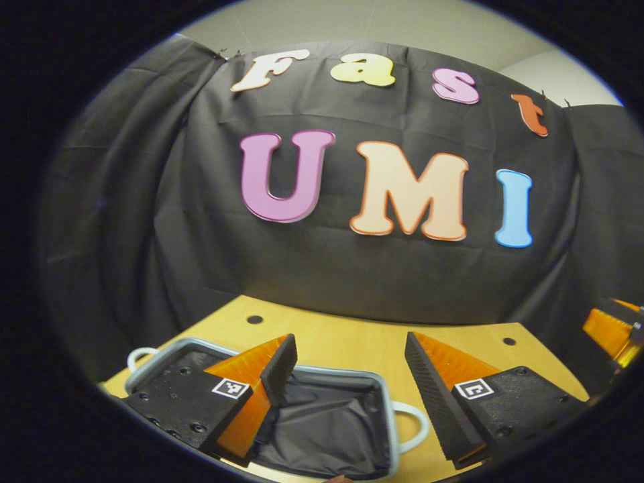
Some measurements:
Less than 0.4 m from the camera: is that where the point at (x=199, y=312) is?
No.
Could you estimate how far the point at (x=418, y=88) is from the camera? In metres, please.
0.485
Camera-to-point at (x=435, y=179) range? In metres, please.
0.521
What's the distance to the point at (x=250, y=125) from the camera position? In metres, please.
0.606
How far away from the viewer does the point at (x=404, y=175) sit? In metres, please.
0.537
